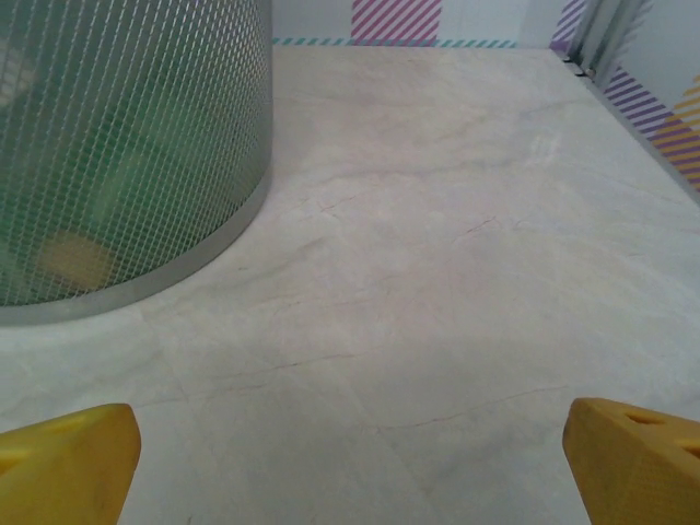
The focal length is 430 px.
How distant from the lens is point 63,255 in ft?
0.531

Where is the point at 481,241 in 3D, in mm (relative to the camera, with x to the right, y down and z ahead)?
(76, -13, 237)

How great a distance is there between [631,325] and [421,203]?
0.406 feet

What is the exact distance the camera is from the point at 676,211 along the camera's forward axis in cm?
26.5

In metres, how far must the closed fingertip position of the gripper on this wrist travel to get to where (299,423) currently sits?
0.080

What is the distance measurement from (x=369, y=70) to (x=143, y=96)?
0.265 meters

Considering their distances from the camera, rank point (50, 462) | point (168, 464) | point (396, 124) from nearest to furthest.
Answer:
1. point (50, 462)
2. point (168, 464)
3. point (396, 124)

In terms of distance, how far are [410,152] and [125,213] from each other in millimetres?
188

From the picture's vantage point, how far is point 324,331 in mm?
193

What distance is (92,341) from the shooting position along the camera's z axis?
183 mm

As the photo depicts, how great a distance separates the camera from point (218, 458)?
0.156m

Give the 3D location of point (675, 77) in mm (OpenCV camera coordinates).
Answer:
(289, -164, 373)

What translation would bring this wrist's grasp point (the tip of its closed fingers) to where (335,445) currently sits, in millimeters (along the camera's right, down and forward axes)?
(-5, 33, 69)

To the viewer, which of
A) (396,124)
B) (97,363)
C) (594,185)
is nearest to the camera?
(97,363)

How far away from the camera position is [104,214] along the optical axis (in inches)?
6.17

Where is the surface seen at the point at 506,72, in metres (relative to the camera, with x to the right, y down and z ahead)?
(0.143, -0.169, 0.377)

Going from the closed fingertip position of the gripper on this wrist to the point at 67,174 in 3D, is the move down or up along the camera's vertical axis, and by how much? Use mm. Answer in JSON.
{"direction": "up", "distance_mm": 64}

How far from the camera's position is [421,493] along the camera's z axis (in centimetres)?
15.2

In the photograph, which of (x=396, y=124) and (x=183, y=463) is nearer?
(x=183, y=463)

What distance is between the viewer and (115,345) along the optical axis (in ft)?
0.599

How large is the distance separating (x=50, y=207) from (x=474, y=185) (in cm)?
22.2

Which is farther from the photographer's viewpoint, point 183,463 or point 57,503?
point 183,463

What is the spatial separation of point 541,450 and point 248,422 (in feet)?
0.373

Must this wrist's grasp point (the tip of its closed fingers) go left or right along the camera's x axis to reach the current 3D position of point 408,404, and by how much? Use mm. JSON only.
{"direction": "right", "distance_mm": 24}

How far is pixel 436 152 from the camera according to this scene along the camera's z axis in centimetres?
29.1

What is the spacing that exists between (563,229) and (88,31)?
0.241 metres
